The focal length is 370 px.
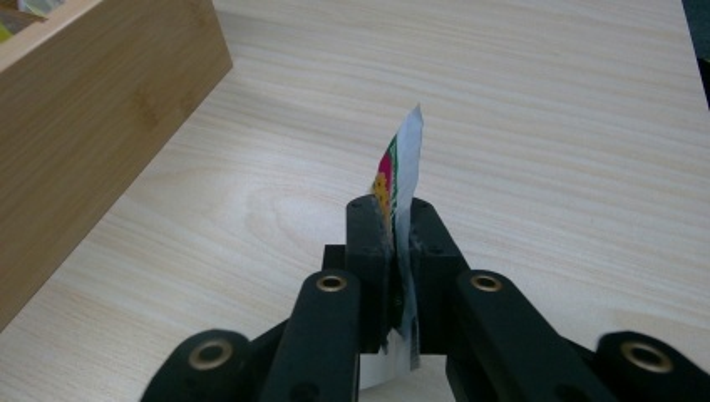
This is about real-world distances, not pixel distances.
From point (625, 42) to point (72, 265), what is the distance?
356mm

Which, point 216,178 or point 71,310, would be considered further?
point 216,178

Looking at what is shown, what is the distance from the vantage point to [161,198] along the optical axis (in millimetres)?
182

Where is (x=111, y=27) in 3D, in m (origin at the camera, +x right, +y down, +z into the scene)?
(-0.102, -0.073, 0.152)

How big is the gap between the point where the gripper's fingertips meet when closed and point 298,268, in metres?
0.064

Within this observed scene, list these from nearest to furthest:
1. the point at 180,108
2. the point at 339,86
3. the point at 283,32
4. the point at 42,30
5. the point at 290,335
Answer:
the point at 290,335
the point at 42,30
the point at 180,108
the point at 339,86
the point at 283,32

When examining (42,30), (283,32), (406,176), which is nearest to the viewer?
(406,176)

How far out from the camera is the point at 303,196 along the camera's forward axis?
0.182 metres

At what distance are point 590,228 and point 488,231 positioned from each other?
0.159ft

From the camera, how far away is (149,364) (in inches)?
5.54

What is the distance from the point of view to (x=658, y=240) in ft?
0.544

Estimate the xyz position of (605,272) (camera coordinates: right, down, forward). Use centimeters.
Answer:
(10.9, 3.1, 15.7)

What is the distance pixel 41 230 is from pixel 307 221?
11.0cm

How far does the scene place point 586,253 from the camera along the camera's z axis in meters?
0.162

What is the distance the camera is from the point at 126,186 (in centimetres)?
18.5

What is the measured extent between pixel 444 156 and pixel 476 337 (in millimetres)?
146

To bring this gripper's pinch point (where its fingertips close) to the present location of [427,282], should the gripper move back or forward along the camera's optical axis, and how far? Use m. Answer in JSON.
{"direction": "back", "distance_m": 0.037}

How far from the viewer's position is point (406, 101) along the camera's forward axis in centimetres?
21.9

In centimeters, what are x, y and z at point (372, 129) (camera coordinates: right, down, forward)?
(1.0, -4.0, 20.7)

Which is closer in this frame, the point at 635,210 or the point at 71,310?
the point at 71,310

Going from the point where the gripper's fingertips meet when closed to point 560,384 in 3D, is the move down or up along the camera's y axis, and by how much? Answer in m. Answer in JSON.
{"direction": "down", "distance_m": 0.018}

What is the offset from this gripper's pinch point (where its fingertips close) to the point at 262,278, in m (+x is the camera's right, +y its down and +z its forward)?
(-0.049, 0.028, 0.047)

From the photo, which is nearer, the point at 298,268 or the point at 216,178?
the point at 298,268

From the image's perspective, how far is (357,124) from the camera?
8.24 inches

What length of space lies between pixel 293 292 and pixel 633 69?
0.835ft

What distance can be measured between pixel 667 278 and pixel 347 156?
0.509 feet

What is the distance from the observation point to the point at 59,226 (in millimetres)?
157
